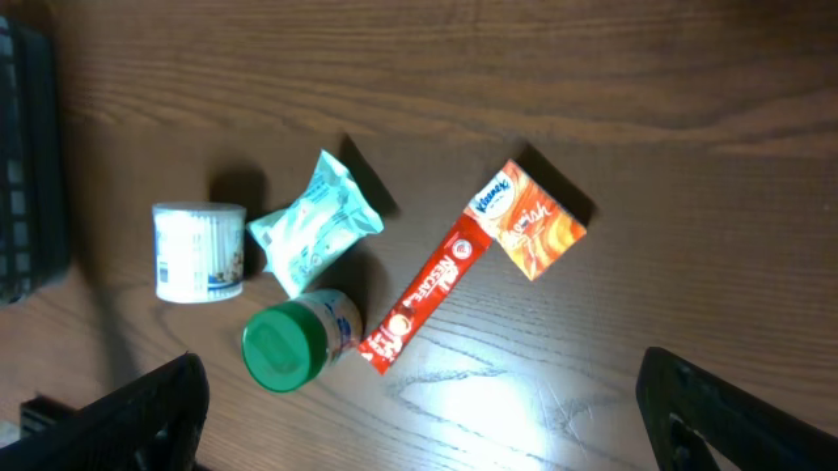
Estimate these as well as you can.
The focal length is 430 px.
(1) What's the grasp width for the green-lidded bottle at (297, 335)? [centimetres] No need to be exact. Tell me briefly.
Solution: Edge to edge, the green-lidded bottle at (297, 335) spans 6 centimetres.
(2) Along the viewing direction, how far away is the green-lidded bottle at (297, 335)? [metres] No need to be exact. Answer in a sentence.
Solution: Seen from the camera, the green-lidded bottle at (297, 335) lies at a depth of 0.31 metres.
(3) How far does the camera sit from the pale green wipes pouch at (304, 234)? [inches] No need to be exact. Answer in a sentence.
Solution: Looking through the camera, the pale green wipes pouch at (304, 234) is about 14 inches away.
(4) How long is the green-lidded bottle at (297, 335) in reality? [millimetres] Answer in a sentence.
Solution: The span of the green-lidded bottle at (297, 335) along its longest direction is 97 millimetres.
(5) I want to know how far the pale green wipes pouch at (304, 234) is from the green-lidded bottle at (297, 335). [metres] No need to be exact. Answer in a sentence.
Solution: In the real scene, the pale green wipes pouch at (304, 234) and the green-lidded bottle at (297, 335) are separated by 0.09 metres, point to point.
